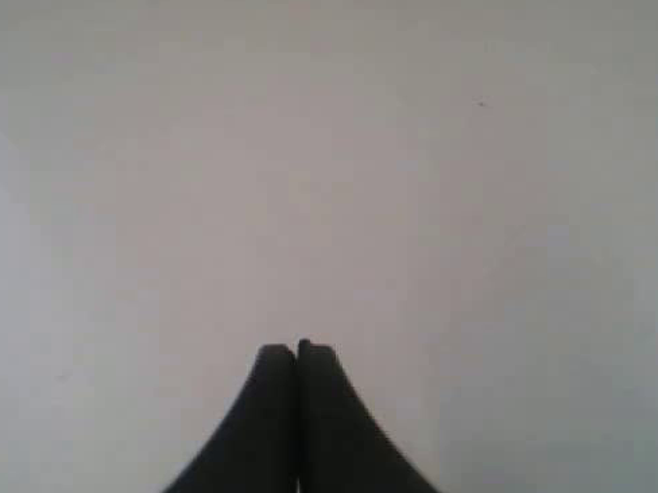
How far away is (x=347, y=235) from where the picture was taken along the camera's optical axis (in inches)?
12.70

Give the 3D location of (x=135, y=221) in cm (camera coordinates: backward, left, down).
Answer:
(-34.1, 10.1, -1.3)

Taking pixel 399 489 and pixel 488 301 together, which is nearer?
pixel 399 489

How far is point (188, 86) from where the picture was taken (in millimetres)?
440

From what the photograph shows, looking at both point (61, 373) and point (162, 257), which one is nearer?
point (61, 373)

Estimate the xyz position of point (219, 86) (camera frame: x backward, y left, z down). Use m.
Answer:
(-0.437, 0.074, -0.107)

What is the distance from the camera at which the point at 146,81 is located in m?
0.45

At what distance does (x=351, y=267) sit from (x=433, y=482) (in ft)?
0.35

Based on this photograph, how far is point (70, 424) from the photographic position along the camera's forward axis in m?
0.26

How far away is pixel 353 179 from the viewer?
0.35m

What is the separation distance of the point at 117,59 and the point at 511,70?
27.7cm

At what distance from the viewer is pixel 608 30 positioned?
1.474 feet

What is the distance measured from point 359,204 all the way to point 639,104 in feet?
0.57

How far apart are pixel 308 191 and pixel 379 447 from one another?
27.1 cm

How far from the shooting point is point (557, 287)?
0.29m

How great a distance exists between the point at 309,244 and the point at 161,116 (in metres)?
0.16

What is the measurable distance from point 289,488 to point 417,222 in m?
0.25

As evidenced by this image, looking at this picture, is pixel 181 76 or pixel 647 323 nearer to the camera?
pixel 647 323

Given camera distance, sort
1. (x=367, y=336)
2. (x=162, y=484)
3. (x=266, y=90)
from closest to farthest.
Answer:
(x=162, y=484) < (x=367, y=336) < (x=266, y=90)

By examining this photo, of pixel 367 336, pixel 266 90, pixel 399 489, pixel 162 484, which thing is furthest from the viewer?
pixel 266 90

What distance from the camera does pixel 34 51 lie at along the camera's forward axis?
0.50 m

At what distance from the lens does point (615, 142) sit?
1.186ft

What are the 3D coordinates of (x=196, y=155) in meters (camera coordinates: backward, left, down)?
(-0.382, 0.078, -0.053)
